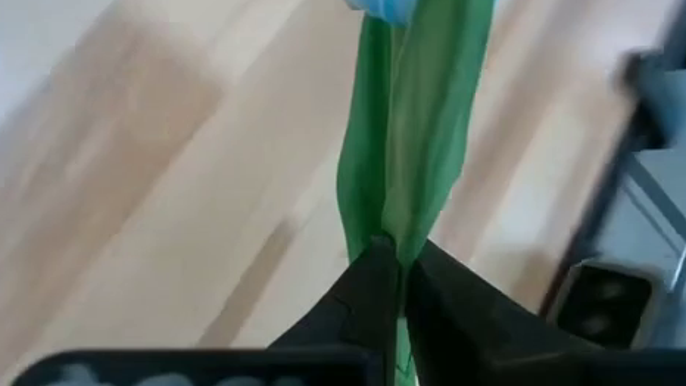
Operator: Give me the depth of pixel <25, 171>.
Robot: 14.8 centimeters.
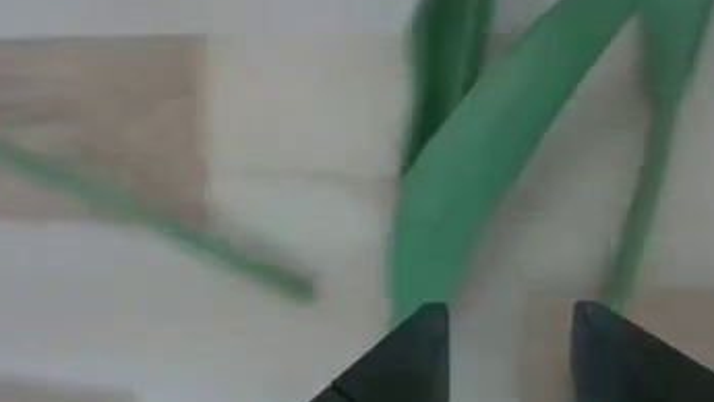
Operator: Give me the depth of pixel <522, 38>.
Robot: 12.0 centimeters.
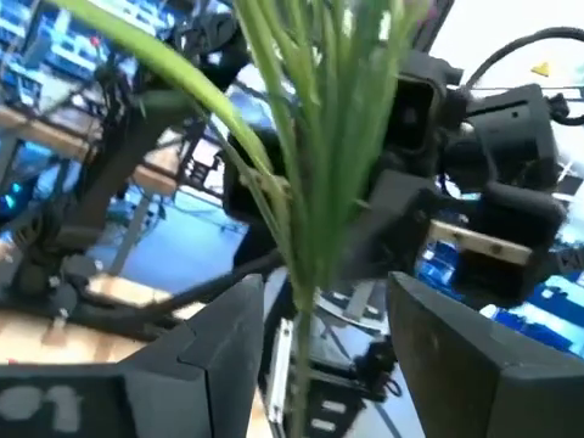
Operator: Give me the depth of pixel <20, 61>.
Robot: 333.4 centimeters.
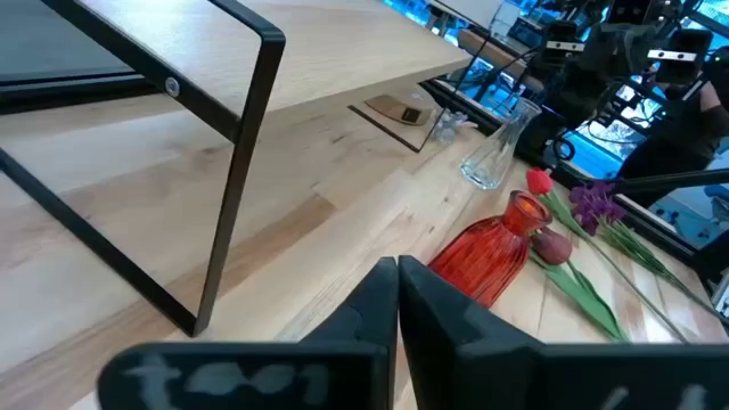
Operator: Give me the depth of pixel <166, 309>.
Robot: 22.2 centimeters.
